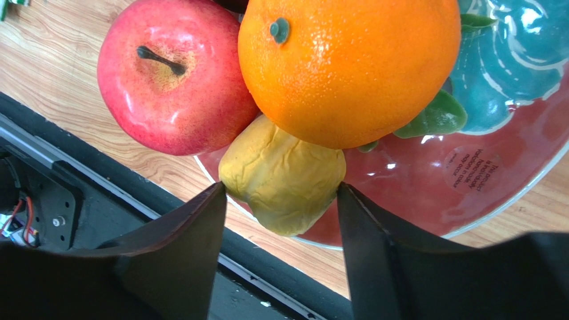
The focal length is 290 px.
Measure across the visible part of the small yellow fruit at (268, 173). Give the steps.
Actual span ≈ 5.7 cm
Edge pixels: (224, 154), (331, 202)
Span in pixels = sqrt((331 - 224)^2 + (202 - 154)^2) = 117 px
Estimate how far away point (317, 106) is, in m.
0.088
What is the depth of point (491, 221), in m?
0.156
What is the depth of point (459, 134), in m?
0.142
